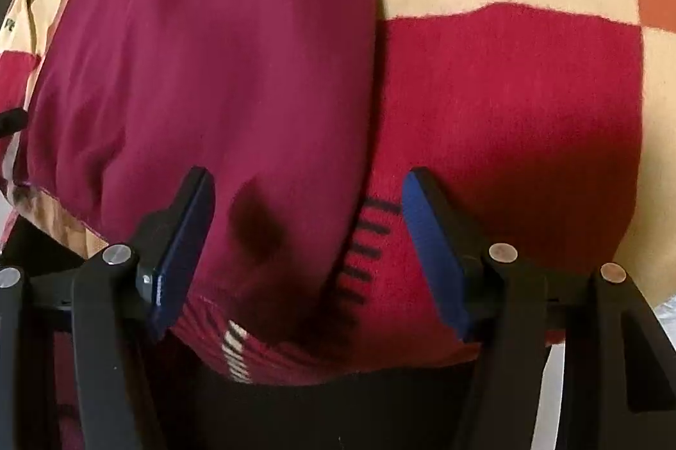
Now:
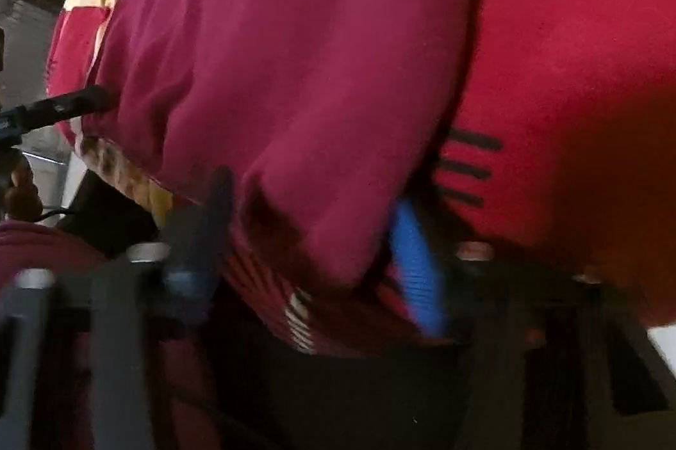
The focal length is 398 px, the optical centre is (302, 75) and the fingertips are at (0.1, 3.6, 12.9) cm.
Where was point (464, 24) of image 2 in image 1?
[368, 108]
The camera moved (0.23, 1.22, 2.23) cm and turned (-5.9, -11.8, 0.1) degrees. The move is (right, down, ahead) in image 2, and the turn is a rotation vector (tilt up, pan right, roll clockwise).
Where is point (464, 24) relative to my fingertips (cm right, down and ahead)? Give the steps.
Same point in image 1: (368, 108)
Lens distortion: too large to triangulate
Depth by eye ≈ 10.9 cm
Right of the camera ≈ 4.8 cm
Down from the camera ≈ -1.5 cm
From the fingertips = (right, down, depth) - fingertips = (4.8, -1.5, 10.9) - (0.1, 3.6, 12.9) = (4.7, -5.1, -2.0) cm
Between the fingers? no
